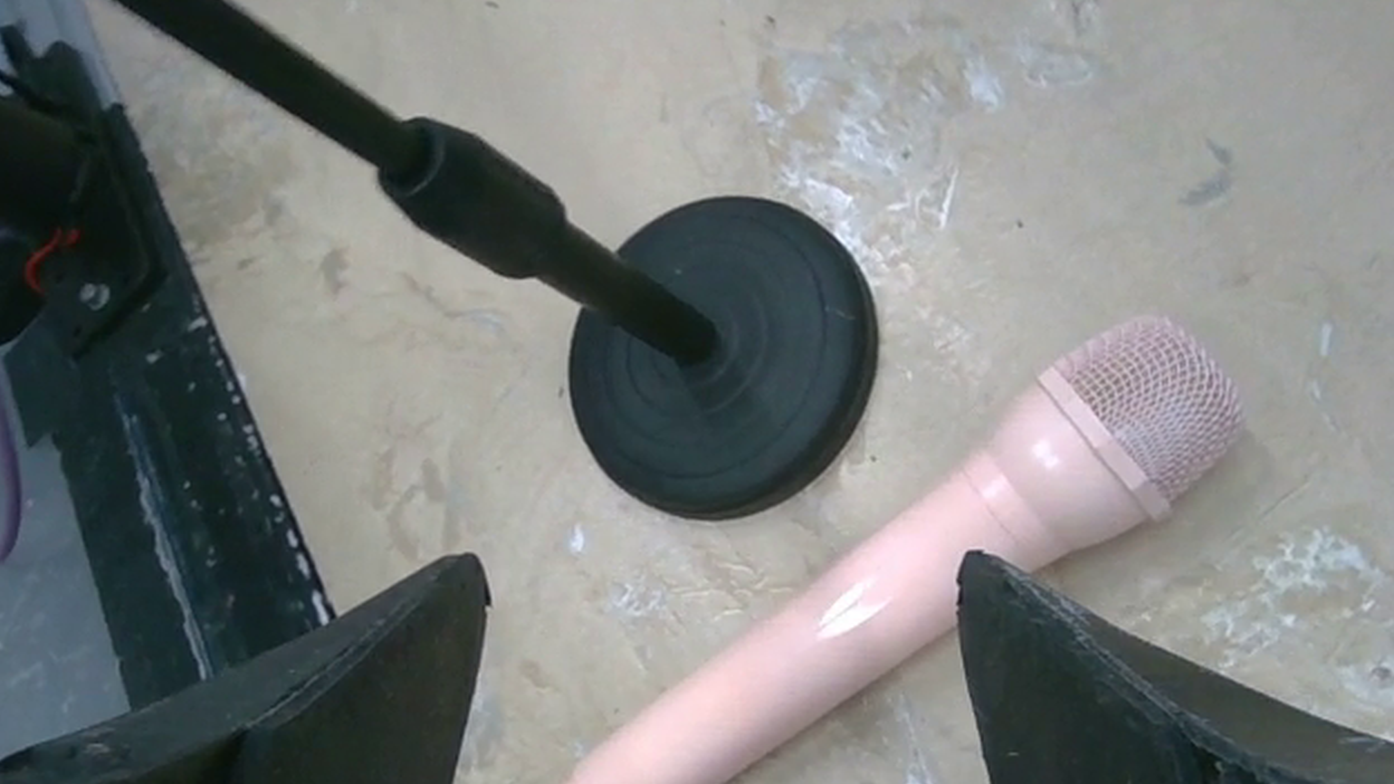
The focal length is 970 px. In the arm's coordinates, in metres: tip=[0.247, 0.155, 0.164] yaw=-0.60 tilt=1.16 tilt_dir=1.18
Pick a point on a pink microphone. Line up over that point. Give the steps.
Pink microphone: at (921, 579)
Where the gripper would land: (944, 690)
Error right in the image ≈ 0.004 m
Error up in the image ≈ 0.026 m
Image right, in the arm's axes = (cos(yaw), sin(yaw)) = (cos(-0.60), sin(-0.60)) = (0.825, -0.565)
Image up, in the arm's axes = (-sin(yaw), cos(yaw)) = (0.565, 0.825)
Move = error right × image right + error up × image up = 0.004 × (0.825, -0.565) + 0.026 × (0.565, 0.825) = (0.018, 0.019) m
Target = tip + move = (0.247, 0.155) + (0.018, 0.019) = (0.265, 0.174) m
Length of the move = √(0.018² + 0.019²) = 0.026 m
Lined up to begin with (within 0.02 m)? 0.026 ≥ 0.02, so no
